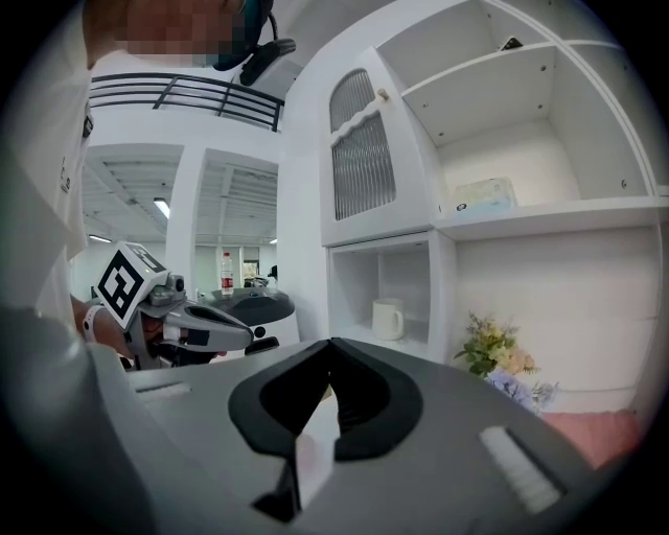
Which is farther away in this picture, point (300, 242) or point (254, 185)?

point (254, 185)

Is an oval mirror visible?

No

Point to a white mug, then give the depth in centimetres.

(387, 319), 35.8 centimetres

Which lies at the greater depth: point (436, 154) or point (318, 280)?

point (318, 280)

